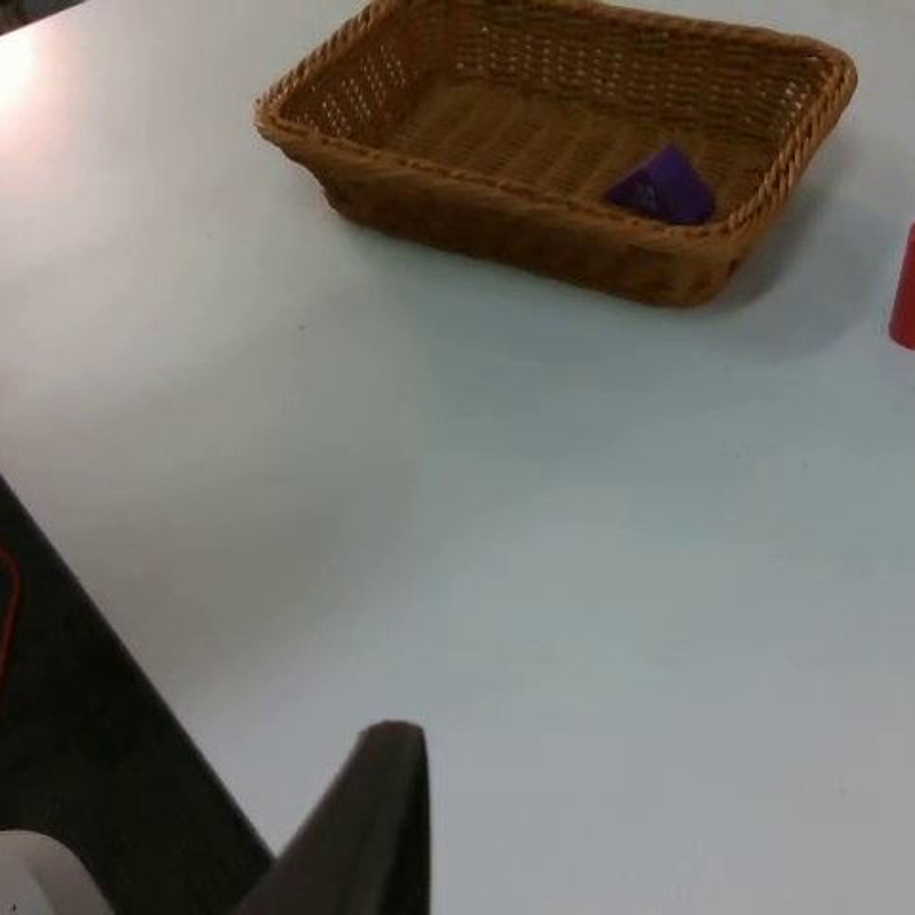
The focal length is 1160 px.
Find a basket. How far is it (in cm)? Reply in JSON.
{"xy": [500, 218], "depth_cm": 59.9}
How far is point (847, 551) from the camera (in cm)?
48.9
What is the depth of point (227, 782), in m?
0.441
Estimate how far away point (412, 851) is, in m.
0.098
